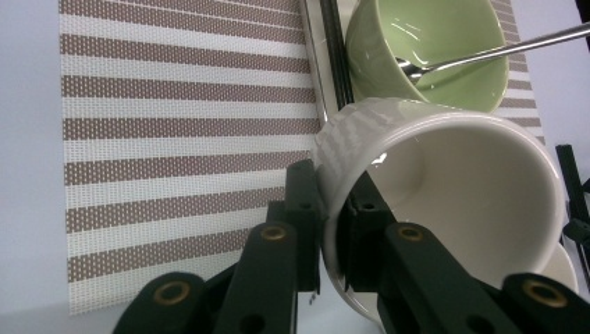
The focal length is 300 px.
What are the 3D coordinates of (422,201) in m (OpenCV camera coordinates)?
(0.072, 0.019, 0.171)

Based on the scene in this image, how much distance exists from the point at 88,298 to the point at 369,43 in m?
0.197

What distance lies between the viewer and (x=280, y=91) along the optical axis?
20.6 centimetres

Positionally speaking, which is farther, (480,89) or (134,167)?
(480,89)

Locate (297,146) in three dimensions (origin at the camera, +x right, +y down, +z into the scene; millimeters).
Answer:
(1, -14, 204)

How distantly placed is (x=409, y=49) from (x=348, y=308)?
208 millimetres

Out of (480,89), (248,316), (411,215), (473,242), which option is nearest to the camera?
(248,316)

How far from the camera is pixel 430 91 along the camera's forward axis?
0.247 m

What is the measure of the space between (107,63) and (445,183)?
0.636 feet

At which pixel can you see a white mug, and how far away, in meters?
(445, 202), 0.163 meters

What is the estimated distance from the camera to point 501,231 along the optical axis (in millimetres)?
127

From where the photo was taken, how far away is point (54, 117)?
148 mm

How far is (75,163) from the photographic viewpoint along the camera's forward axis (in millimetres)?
148

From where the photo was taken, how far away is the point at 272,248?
6.7 centimetres

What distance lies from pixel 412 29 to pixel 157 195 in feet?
0.745

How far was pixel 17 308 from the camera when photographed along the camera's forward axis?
0.429 ft

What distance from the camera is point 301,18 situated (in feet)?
0.737

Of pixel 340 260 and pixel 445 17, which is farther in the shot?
pixel 445 17
